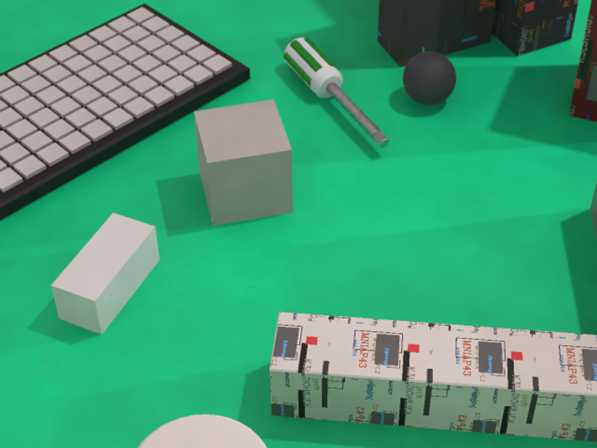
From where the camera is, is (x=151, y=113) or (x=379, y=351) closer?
(x=379, y=351)

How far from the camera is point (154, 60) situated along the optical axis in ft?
2.768

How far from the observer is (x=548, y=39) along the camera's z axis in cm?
87.3

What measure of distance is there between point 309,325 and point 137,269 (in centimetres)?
13.1

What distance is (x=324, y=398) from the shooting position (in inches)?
23.73

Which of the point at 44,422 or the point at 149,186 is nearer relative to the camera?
the point at 44,422

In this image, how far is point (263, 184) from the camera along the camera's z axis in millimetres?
719

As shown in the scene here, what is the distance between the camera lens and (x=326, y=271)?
0.702 meters

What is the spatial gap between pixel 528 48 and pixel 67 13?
15.07 inches

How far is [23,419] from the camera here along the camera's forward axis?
62.0cm

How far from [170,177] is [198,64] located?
117 mm

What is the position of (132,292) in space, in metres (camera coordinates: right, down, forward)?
(-0.104, 0.043, 0.688)

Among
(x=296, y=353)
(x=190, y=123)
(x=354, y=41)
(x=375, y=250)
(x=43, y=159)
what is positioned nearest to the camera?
(x=296, y=353)

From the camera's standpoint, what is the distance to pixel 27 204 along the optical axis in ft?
2.454

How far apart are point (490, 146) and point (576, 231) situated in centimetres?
10.0

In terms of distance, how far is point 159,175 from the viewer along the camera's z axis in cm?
77.1

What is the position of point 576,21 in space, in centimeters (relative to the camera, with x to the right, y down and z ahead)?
(23.0, -16.7, 90.4)
